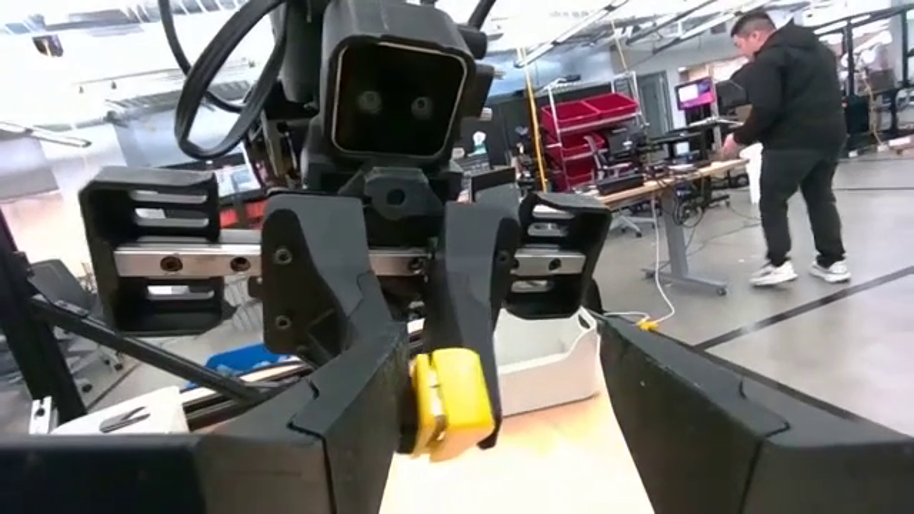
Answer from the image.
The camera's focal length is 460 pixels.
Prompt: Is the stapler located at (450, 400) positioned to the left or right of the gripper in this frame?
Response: Left.

